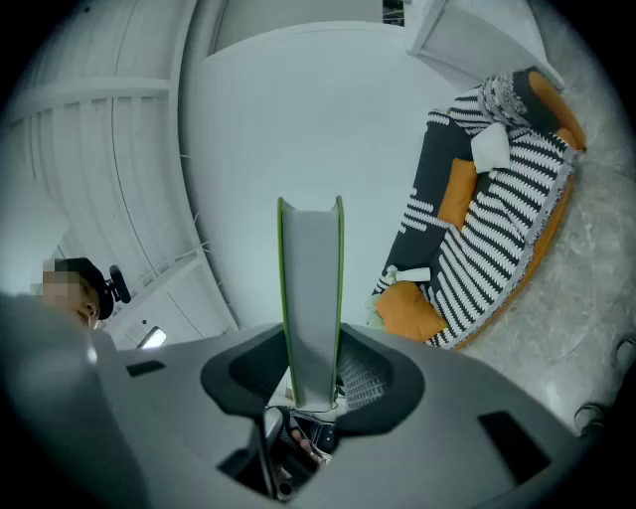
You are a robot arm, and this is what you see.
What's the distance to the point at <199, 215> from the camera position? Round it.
144 cm
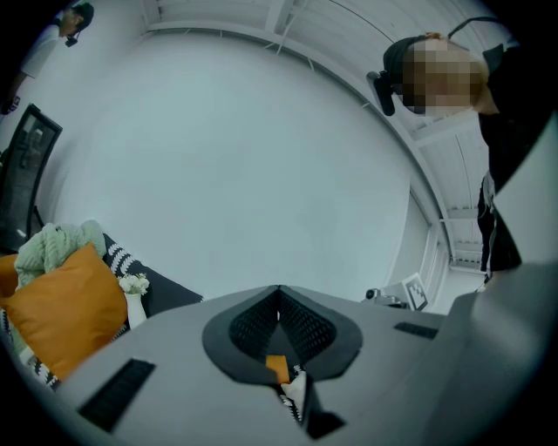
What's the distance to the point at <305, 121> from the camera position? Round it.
79 cm
